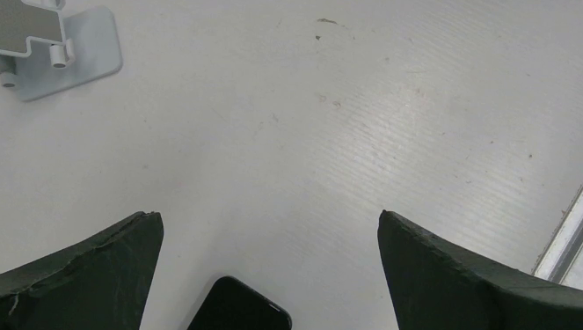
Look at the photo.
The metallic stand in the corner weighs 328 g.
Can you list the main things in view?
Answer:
Gripper fingers, metallic stand, dark rounded-corner object, pale surface
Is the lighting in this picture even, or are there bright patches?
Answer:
The light is mostly soft, with a brighter sheen on the right side of the pale surface.
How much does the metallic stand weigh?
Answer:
The metallic stand weighs 328 g.
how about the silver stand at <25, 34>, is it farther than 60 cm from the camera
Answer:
No
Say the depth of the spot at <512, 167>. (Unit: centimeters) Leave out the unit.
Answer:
29.2
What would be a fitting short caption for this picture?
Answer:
Gripper above a scuffed pale surface
